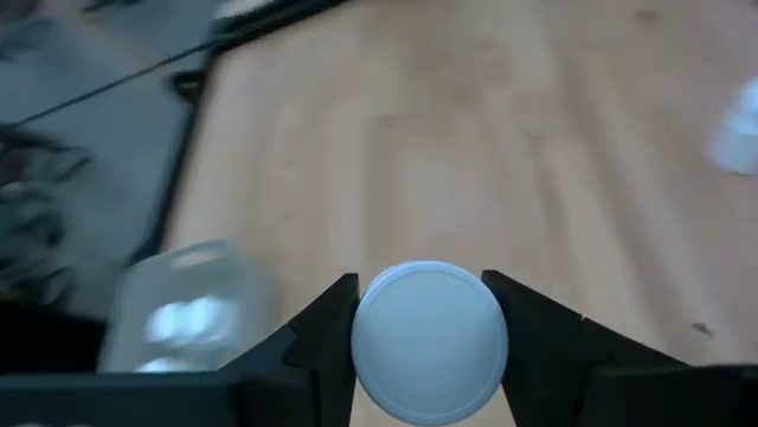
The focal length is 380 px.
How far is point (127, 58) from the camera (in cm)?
320.3
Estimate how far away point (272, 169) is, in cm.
53.1
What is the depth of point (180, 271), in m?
0.426
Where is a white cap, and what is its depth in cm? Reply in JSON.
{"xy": [430, 332], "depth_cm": 8.5}
